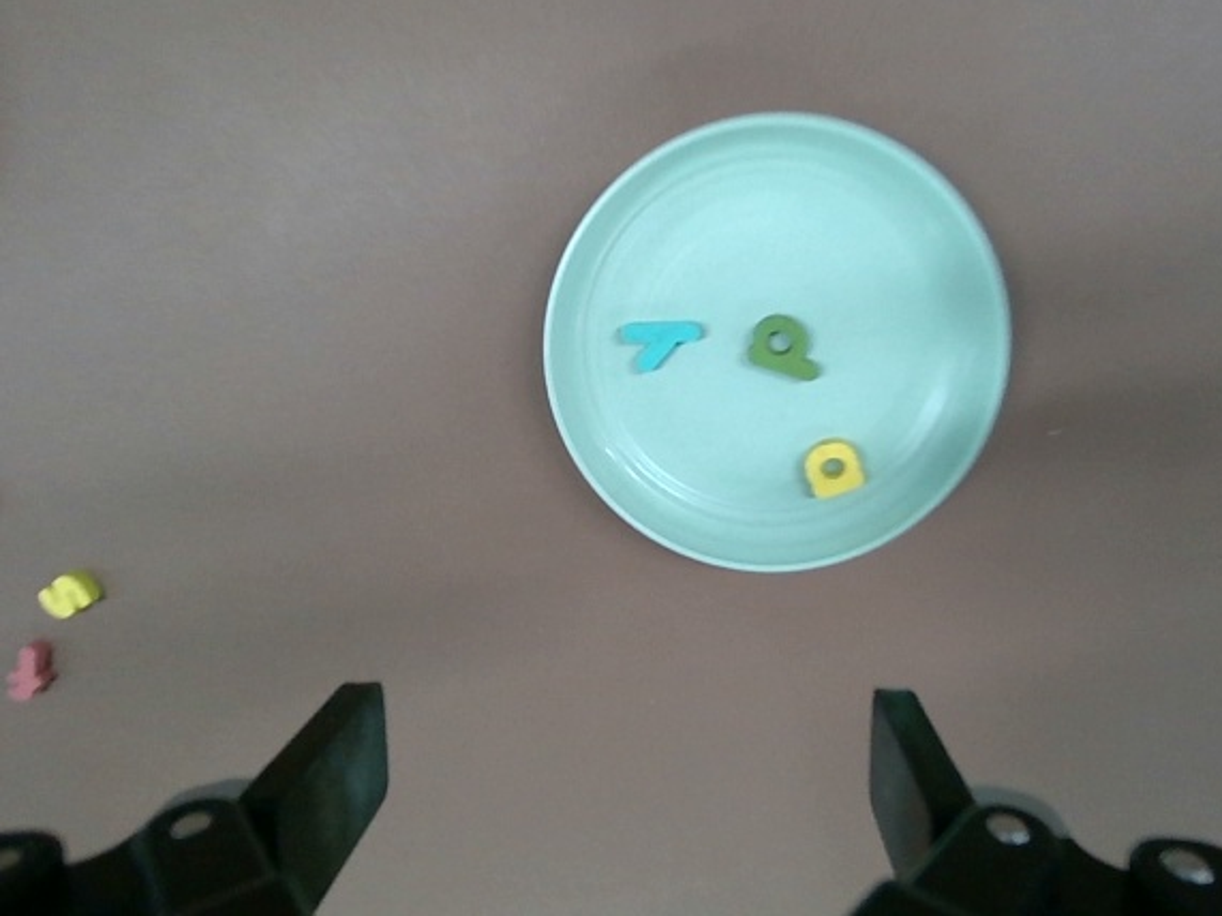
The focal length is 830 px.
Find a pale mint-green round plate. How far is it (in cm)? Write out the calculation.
Pixel: (801, 215)
Edges: (544, 342), (1009, 342)
Size in pixels = 1009 − 544 = 465 px
True size ≈ 19.8 cm
Distance = focal length × true size ÷ size in pixels = 830 × 19.8 ÷ 465 = 35.3 cm
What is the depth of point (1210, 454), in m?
0.383
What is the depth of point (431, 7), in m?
0.349
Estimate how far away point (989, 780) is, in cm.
43.2
